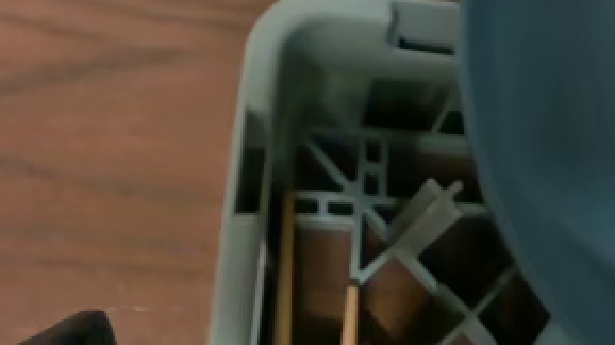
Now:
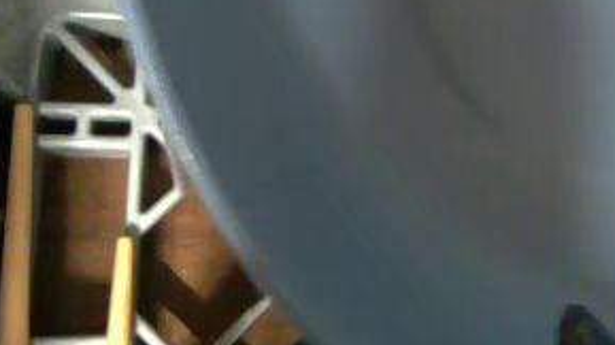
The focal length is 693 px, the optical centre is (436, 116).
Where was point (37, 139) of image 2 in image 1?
[295, 215]
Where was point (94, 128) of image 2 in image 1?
[330, 209]
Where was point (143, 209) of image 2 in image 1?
[361, 268]
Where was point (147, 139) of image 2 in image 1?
[363, 217]
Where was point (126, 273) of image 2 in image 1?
[353, 309]
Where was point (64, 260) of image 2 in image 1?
[303, 302]
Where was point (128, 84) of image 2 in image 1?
[352, 178]
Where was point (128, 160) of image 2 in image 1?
[351, 232]
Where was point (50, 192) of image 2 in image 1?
[295, 252]
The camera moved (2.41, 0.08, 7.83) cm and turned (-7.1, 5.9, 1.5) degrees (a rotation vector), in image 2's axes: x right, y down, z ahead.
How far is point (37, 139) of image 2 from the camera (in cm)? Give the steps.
In image 1: (295, 215)
Lens distortion: small
Corrected for the turn = (295, 215) rotated by (7.1, -5.9, -1.5) degrees = (222, 135)
Parallax in x = 222 − 37 = 185 px
Pixels from centre = 222 − 436 = -214 px
Depth = (focal length × move right − pixels from centre × move ahead) ÷ parallax = (693 × 2.41 − (-214) × 7.83) ÷ 185 = (1670.13 − (-1675.62)) ÷ 185 = 3345.75 ÷ 185 = 18.1 cm
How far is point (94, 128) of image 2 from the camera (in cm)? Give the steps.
In image 1: (330, 209)
Lens distortion: small
Corrected for the turn = (330, 209) rotated by (7.1, -5.9, -1.5) degrees = (258, 127)
Parallax in x = 258 − 94 = 164 px
Pixels from centre = 258 − 436 = -178 px
Depth = (focal length × move right − pixels from centre × move ahead) ÷ parallax = (693 × 2.41 − (-178) × 7.83) ÷ 164 = (1670.13 − (-1393.74)) ÷ 164 = 3063.87 ÷ 164 = 18.7 cm
